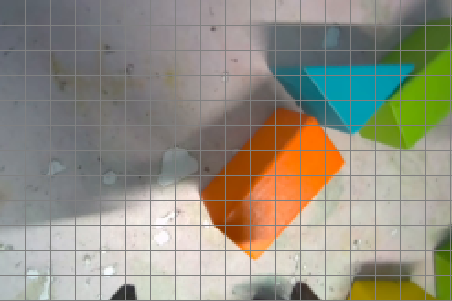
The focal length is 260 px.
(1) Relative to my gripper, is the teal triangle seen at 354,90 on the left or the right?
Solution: Right
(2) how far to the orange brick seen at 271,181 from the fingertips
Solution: Roughly 41 mm
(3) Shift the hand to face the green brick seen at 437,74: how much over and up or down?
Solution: 98 mm to the right, 59 mm up
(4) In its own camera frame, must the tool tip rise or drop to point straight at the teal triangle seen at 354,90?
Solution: Up
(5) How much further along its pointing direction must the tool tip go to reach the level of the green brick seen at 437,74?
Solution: Roughly 50 mm
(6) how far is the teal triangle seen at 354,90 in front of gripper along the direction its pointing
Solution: Roughly 39 mm
